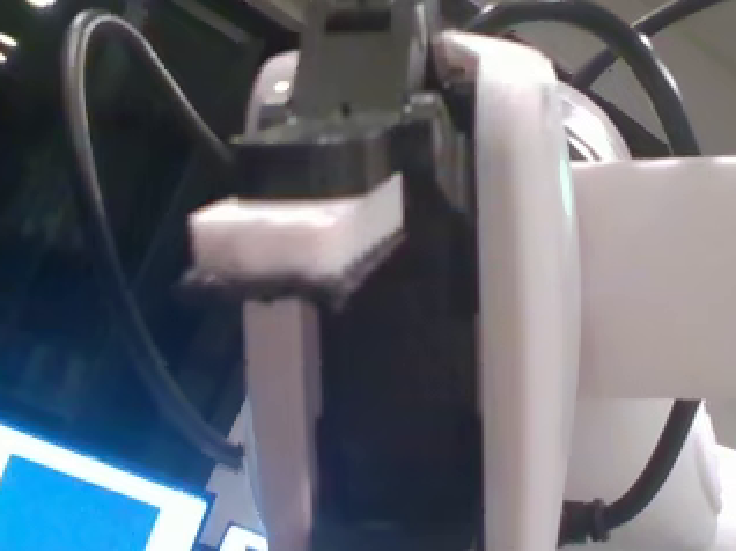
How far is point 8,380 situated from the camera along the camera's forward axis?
9.770 feet

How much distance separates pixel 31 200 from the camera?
9.921 ft

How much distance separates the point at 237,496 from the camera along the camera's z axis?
276.6cm

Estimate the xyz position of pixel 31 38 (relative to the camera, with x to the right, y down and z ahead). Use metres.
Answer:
(-0.707, -0.496, 3.015)

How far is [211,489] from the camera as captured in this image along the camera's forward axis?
274.8cm

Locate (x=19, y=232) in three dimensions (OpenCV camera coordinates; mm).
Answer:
(-736, -89, 3011)

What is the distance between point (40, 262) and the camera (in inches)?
119.18

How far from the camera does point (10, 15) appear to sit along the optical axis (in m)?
2.995

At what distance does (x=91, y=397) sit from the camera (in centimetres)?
306.5

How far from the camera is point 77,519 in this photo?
91.18 inches

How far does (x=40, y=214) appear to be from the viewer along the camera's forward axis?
3031 mm
